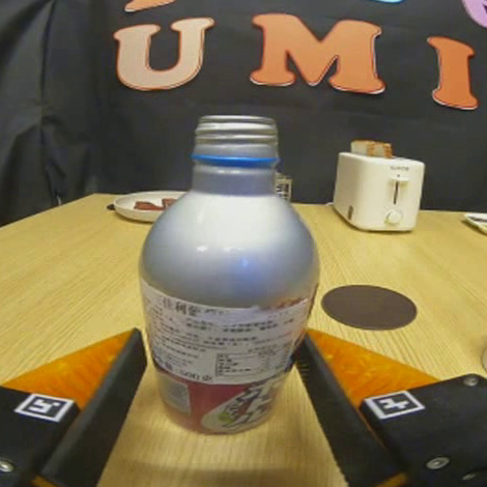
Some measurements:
### How broad is the bottle at [229, 278]?
around 67 mm

### camera to the white toaster at [378, 191] distance pls
around 526 mm

### depth check: the pale wood-grain table at [4, 299] vs the bottle at [229, 278], which is farther
the pale wood-grain table

### Next, the distance between the white toaster at [378, 191] and the bottle at [229, 278].
around 510 mm

